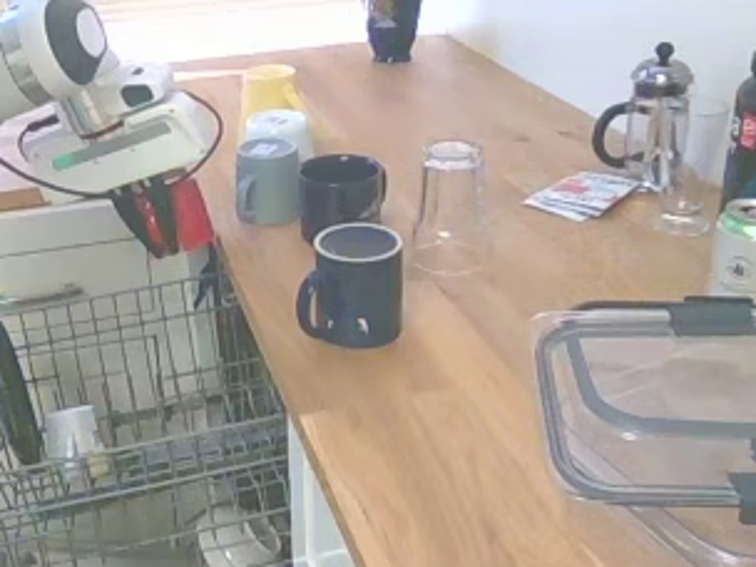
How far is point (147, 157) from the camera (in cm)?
104.6
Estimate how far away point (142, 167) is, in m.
1.05
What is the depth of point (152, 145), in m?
1.04
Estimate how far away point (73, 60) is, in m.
0.90
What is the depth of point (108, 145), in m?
1.05
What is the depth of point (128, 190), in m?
1.08
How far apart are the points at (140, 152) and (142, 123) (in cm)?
3.5
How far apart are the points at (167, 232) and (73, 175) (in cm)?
12.3
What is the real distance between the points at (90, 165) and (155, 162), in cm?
7.3
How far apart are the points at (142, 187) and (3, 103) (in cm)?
20.7
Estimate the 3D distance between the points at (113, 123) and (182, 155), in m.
0.08
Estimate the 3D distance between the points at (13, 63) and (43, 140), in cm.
17.5
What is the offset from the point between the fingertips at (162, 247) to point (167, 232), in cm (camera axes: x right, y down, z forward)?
0.7, -1.7, -1.4
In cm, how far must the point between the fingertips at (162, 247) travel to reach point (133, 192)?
7.4
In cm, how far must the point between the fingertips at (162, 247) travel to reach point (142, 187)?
8.1
